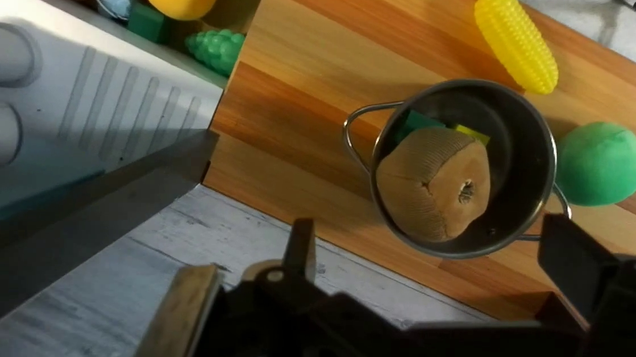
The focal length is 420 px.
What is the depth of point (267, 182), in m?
0.376
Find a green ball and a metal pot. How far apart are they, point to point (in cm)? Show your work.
Green ball: pixel (602, 155), depth: about 30.6 cm
Metal pot: pixel (478, 104), depth: about 32.1 cm
Gap in the image plane: about 9.6 cm
Depth gap = 32.1 - 30.6 = 1.5 cm
Total distance = sqrt(gap in the image plane^2 + depth gap^2) = sqrt(9.6^2 + 1.5^2) = 9.7 cm
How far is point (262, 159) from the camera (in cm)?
37.0
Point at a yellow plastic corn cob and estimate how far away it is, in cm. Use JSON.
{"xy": [514, 37], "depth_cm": 30.8}
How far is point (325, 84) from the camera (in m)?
0.356
